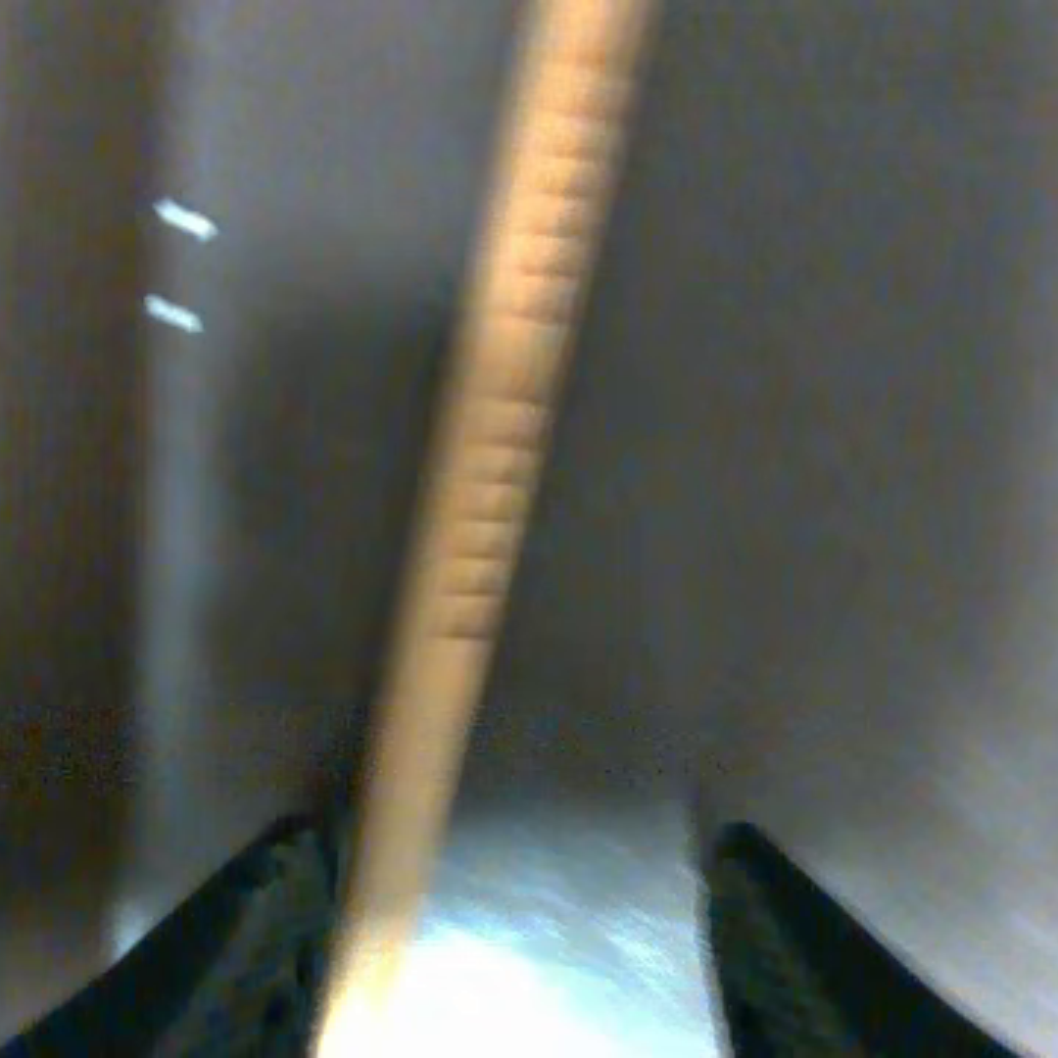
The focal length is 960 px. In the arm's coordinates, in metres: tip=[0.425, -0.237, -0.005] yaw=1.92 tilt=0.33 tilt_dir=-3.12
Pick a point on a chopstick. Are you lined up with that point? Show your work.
Chopstick: pixel (498, 442)
Going straight down, the gripper lands at: (506, 854)
Offset right in the image ≈ -0.002 m
Offset up in the image ≈ 0.042 m
Image right, in the arm's axes = (cos(yaw), sin(yaw)) = (cos(1.92), sin(1.92)) = (-0.342, 0.940)
Image up, in the arm's axes = (-sin(yaw), cos(yaw)) = (-0.940, -0.342)
Move = offset right × image right + offset up × image up = -0.002 × (-0.342, 0.940) + 0.042 × (-0.940, -0.342) = (-0.039, -0.016) m
Target = tip + move = (0.425, -0.237) + (-0.039, -0.016) = (0.386, -0.253) m
Distance to move = √((-0.039)² + (-0.016)²) = 0.042 m
Lined up (within 0.02 m)? 0.042 ≥ 0.02, so no
